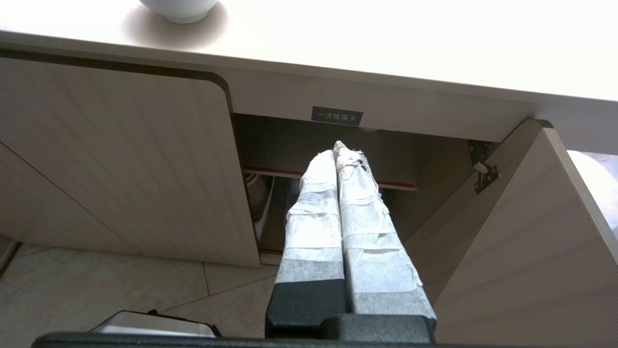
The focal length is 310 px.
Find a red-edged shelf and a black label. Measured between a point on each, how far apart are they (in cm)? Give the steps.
Red-edged shelf: at (275, 173), depth ≈ 76.5 cm
Black label: at (337, 115), depth ≈ 42.5 cm
Difference across the image ≈ 14.5 cm
Depth difference = 76.5 - 42.5 = 34.0 cm
Total distance = √(difference across the image² + depth difference²) = √(14.5² + 34.0²) = 37.0 cm
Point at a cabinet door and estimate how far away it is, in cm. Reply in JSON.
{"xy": [522, 241], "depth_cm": 41.4}
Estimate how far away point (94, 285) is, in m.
1.042
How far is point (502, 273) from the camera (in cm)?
45.1
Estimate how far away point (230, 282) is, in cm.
108.5
